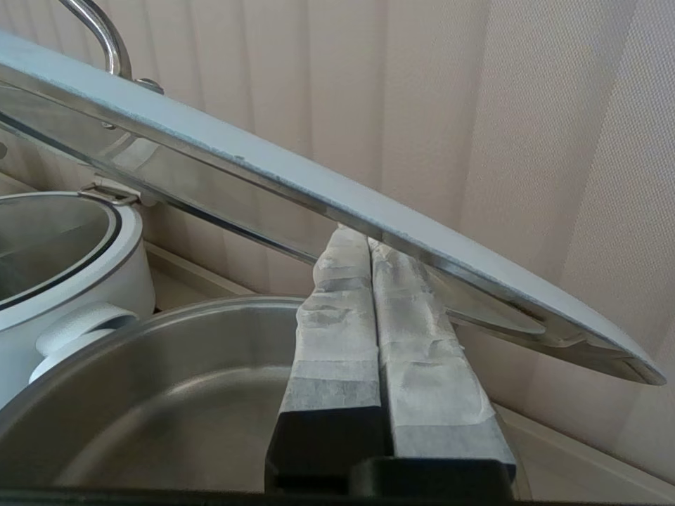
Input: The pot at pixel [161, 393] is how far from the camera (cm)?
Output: 37.9 cm.
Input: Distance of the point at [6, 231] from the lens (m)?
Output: 0.574 m.
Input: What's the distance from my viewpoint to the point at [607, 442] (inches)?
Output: 14.0 in.
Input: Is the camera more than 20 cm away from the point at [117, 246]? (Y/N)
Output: Y.
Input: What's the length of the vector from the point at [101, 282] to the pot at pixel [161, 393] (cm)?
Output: 13.2 cm.
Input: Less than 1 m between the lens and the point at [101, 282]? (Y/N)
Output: Y.
